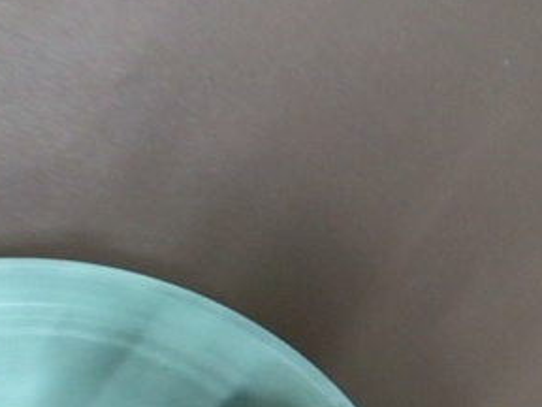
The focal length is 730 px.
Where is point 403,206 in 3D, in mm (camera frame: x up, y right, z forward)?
(-1, 33, 196)

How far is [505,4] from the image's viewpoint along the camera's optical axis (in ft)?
0.662

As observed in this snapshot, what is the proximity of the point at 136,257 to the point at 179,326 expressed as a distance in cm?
2.4

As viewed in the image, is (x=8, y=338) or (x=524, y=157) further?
(x=524, y=157)

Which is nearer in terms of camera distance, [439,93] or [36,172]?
[36,172]

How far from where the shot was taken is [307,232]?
19.0 centimetres

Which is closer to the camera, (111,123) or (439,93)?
(111,123)

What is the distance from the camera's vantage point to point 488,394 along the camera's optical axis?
20.2 centimetres

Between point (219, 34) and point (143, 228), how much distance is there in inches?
2.02

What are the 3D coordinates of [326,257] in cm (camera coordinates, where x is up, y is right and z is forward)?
(-1.4, 1.4, 19.1)

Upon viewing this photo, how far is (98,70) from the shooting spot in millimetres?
177

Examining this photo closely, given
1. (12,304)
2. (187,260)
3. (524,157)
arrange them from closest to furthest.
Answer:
(12,304) → (187,260) → (524,157)

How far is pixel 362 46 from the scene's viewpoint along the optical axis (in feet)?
0.633

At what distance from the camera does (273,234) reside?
18.8 centimetres

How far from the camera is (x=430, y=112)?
0.197 metres

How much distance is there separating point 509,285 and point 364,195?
0.047 meters

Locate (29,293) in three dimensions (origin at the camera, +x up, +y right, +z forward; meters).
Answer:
(-0.020, -0.055, 0.160)

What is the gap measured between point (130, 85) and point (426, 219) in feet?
0.273

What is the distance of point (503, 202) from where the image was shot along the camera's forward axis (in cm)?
20.2

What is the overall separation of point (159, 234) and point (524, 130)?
0.325 feet

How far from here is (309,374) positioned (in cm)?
16.8

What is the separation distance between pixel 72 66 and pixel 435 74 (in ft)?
0.302

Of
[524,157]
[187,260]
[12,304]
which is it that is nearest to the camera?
[12,304]
